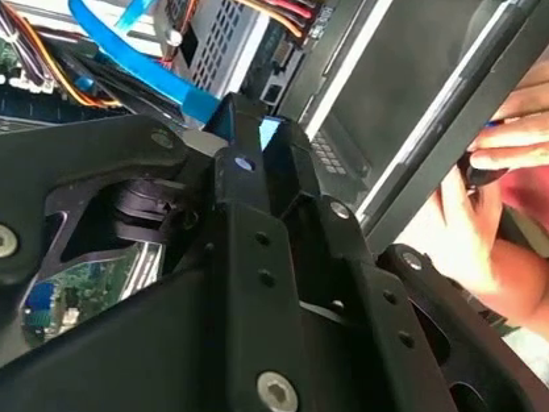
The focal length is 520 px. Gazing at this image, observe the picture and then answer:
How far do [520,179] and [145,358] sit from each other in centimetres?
76.6

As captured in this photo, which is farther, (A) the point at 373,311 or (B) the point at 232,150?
(B) the point at 232,150

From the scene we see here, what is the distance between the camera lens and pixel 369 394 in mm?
80

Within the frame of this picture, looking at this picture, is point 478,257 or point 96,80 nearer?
point 96,80

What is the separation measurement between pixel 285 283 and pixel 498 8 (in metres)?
0.160

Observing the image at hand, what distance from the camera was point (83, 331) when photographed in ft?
0.219

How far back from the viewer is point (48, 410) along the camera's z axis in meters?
0.056

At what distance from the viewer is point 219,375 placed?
2.57 inches

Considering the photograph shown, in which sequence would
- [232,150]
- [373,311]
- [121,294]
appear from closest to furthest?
1. [373,311]
2. [232,150]
3. [121,294]

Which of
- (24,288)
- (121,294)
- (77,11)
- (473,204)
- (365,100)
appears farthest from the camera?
(473,204)

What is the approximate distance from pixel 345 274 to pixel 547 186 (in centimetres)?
69.8

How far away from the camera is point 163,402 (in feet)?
0.210

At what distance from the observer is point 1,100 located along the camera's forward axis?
29.0 cm

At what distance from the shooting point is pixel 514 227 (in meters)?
0.983

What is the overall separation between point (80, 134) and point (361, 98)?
0.217m

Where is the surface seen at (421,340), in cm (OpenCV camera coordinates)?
(2.4, 2.2, 9.0)

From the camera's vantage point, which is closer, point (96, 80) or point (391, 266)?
point (391, 266)

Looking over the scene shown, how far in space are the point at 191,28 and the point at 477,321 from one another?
0.649 feet

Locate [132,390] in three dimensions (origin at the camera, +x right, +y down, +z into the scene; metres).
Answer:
(-0.017, 0.022, 0.063)

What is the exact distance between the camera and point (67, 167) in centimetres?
8.5

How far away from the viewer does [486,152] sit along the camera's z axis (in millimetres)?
445

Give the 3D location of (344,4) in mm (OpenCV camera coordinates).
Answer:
(25, -73, 186)

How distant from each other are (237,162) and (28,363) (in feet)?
0.220
